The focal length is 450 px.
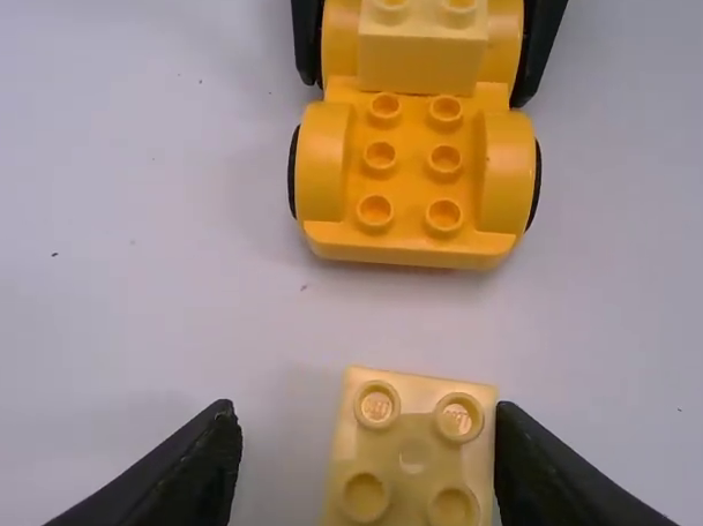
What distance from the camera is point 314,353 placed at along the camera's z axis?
0.390 ft

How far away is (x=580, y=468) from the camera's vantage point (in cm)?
6.4

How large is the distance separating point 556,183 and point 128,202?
0.133 m

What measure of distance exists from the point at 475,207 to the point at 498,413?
48 millimetres

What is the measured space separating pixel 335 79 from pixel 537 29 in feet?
0.189

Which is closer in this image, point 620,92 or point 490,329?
point 490,329

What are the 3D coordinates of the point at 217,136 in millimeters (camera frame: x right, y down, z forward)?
(-45, -42, 151)

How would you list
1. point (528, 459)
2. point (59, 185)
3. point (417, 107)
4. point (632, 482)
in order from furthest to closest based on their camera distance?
point (59, 185) > point (417, 107) > point (632, 482) > point (528, 459)

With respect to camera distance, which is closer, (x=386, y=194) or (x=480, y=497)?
(x=480, y=497)

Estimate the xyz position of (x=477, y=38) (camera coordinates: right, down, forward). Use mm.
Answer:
(31, -56, 110)

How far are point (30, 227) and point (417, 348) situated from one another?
0.123 m

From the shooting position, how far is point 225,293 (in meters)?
0.127

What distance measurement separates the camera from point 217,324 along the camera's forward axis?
12.4cm

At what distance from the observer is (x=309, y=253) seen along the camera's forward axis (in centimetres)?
13.1

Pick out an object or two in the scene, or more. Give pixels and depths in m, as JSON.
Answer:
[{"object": "pale block", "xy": [412, 458], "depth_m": 0.088}]

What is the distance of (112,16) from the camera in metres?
0.180

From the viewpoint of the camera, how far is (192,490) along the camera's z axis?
0.071m

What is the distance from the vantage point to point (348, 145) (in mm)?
112
